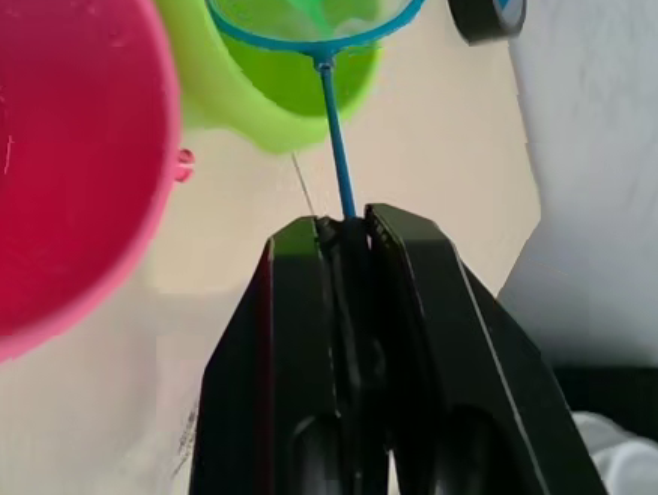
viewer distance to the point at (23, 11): 15.3 cm.
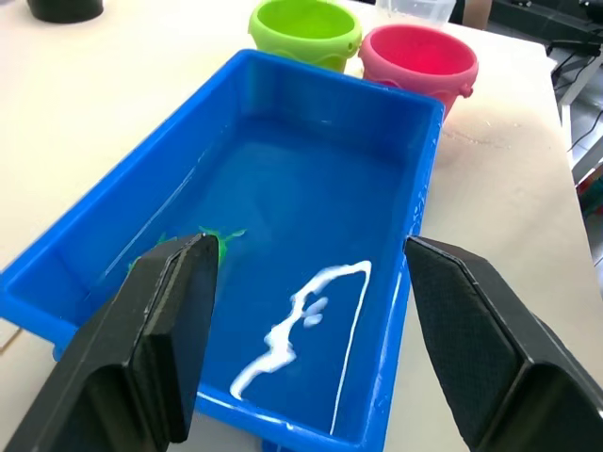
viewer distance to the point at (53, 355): 19.4 cm.
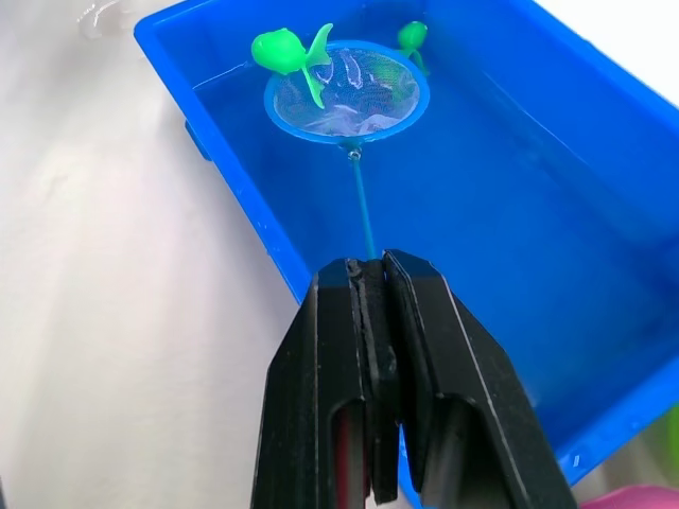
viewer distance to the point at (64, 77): 33.7 cm.
